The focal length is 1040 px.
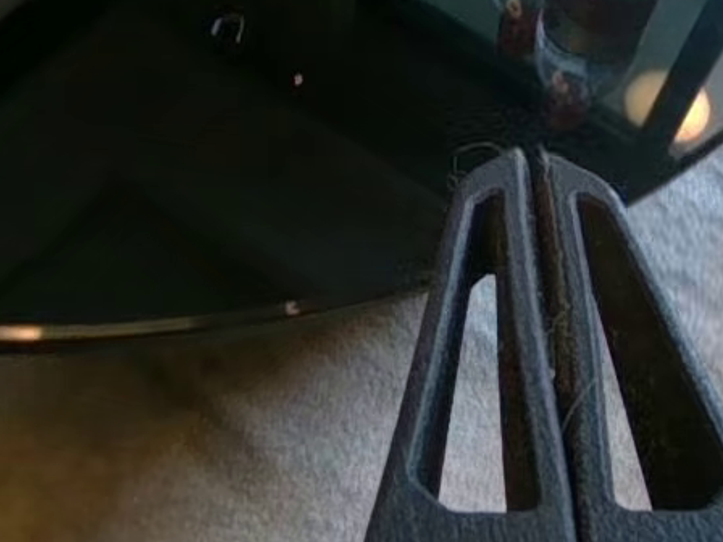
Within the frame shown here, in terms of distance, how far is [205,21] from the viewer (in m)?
0.443

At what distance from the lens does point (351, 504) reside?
2.582 ft

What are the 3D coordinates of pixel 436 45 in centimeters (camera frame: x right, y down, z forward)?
(3.3, -9.6, 44.1)

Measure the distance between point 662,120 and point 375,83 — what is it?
123 millimetres

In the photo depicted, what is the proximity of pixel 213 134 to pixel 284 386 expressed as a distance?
1.421 ft

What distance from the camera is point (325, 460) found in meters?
0.794

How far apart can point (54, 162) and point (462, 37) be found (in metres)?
0.175

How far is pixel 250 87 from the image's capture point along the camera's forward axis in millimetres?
425

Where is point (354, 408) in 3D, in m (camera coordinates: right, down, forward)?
(-0.004, 0.107, 0.816)

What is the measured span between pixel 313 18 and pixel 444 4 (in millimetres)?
58

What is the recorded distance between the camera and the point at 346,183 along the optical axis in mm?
402

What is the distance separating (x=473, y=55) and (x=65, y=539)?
1.629 ft

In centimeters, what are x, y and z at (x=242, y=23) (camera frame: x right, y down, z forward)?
(-4.9, -10.5, 44.3)

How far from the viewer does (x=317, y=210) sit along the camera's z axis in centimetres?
39.6

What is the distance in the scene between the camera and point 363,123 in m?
0.418

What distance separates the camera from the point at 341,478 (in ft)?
2.590

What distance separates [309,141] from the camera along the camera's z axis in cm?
41.2
